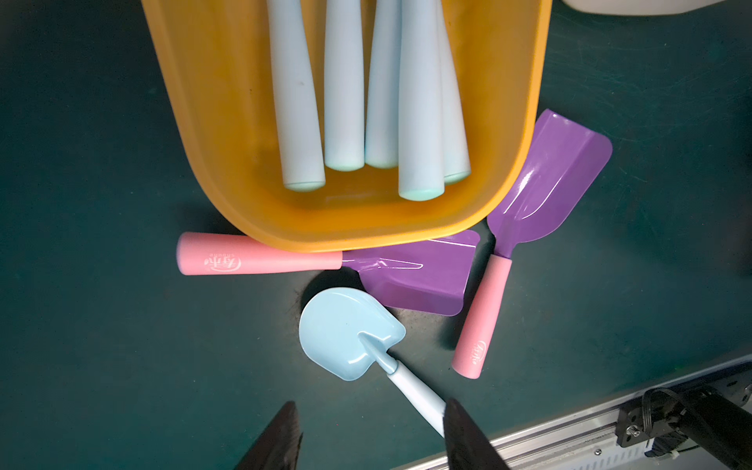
Measured from the gripper's fingertips, the farther of the pink handle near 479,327 and the purple shovel near 570,152 is the purple shovel.
The yellow box near 210,36 and the light blue shovel near 351,330 differ in distance from the gripper's fingertips, and the closer object is the light blue shovel.
